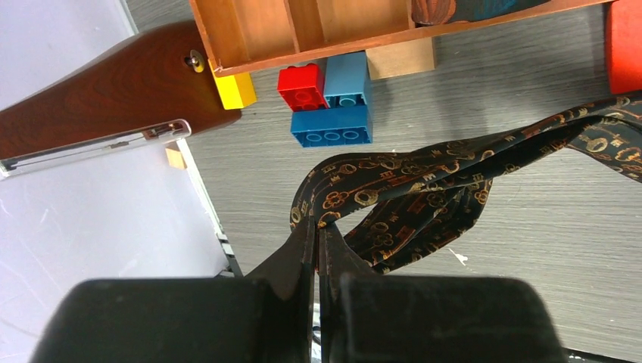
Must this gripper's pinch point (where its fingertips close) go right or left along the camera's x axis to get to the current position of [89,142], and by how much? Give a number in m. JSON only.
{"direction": "left", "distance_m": 0.170}

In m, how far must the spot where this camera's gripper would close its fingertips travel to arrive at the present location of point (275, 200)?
0.25

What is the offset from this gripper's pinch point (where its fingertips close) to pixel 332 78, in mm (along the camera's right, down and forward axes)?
(12, -100, 106)

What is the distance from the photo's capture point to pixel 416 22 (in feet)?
0.60

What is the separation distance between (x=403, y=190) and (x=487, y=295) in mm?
113

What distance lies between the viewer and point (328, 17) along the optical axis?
261mm

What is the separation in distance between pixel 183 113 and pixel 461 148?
0.24 metres

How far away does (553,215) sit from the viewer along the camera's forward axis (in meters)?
0.26

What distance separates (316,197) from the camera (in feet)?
0.49

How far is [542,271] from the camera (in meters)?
0.29

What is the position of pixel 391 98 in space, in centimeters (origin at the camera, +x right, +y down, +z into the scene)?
(5.9, -7.0, 27.5)

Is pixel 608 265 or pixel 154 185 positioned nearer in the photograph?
pixel 608 265

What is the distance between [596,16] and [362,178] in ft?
0.60

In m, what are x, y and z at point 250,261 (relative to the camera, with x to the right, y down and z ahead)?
(-0.105, 0.118, 0.486)

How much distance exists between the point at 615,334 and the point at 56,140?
1.571 ft

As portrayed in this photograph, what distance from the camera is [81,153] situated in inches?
9.51

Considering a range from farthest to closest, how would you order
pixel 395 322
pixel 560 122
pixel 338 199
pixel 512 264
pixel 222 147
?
pixel 222 147
pixel 512 264
pixel 560 122
pixel 338 199
pixel 395 322

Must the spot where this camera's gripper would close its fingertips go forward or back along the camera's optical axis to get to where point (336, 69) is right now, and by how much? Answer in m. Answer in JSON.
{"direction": "forward", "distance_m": 0.107}

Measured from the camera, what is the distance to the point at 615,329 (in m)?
0.29

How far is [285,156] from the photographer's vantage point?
358 mm

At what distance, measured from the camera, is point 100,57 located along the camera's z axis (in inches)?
10.52

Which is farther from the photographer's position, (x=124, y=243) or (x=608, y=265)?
(x=124, y=243)

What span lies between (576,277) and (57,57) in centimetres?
56.9

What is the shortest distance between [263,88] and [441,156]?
21.9cm

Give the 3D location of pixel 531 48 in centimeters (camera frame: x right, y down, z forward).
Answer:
(14.1, -8.9, 21.6)

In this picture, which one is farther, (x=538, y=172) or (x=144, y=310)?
(x=538, y=172)

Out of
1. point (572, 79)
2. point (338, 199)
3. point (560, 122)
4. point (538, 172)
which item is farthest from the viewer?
point (538, 172)
